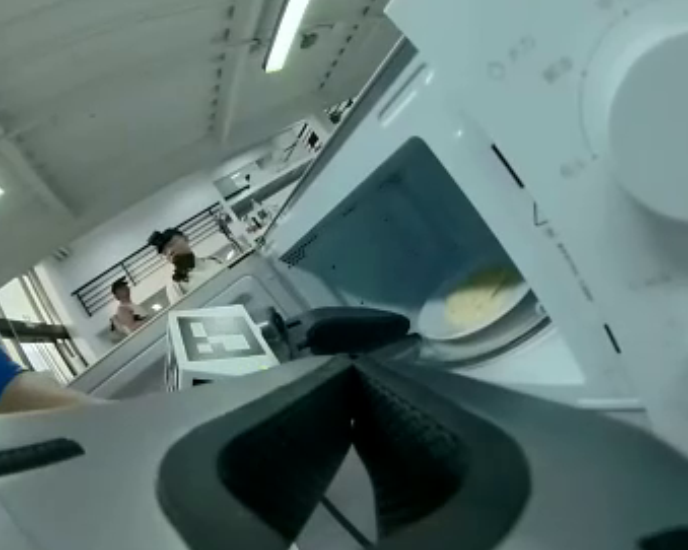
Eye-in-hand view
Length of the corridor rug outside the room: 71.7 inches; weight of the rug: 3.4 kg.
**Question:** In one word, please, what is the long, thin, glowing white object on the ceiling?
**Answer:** Light

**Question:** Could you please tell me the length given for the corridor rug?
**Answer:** 71.7 inches

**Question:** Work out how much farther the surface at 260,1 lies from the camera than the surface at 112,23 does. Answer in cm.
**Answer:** 41

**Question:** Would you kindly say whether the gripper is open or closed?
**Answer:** The gripper's jaws are closed, with their tips touching.

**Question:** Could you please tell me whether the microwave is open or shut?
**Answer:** The microwave is open.

